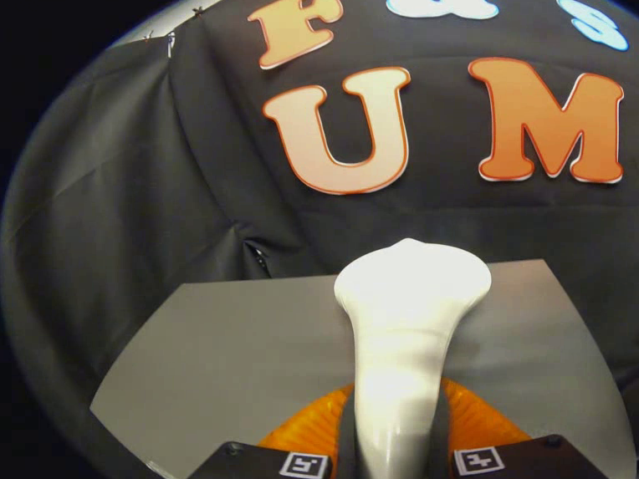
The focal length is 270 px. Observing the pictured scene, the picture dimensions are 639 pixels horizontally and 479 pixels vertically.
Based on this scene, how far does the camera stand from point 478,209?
1.628 feet

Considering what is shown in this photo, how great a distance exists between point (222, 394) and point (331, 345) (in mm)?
106

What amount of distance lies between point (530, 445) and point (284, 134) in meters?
0.680

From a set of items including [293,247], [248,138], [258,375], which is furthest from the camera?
[293,247]

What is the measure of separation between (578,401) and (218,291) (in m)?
0.395

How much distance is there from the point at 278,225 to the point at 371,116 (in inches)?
16.50

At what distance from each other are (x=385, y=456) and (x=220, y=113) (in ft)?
2.646

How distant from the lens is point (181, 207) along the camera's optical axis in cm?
67.3

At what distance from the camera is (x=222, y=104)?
622mm

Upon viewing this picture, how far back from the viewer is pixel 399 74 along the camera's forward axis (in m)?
0.431

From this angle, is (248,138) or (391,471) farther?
(248,138)

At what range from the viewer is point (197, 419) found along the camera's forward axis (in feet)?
0.519

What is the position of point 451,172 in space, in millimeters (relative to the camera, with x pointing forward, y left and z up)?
(490, -253, 163)

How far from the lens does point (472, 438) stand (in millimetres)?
60

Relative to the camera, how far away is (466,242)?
540mm

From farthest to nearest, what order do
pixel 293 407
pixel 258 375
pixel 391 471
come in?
pixel 258 375 > pixel 293 407 > pixel 391 471

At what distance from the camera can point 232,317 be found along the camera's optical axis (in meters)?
0.279

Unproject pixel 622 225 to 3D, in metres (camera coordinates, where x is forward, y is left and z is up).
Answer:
(0.323, -0.652, 0.075)

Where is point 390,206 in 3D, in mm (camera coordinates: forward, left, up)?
(592, -153, 87)

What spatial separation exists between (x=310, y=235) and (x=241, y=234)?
0.232m

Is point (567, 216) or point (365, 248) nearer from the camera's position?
point (567, 216)

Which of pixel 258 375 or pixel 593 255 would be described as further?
pixel 593 255

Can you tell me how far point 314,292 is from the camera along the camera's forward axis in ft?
0.897
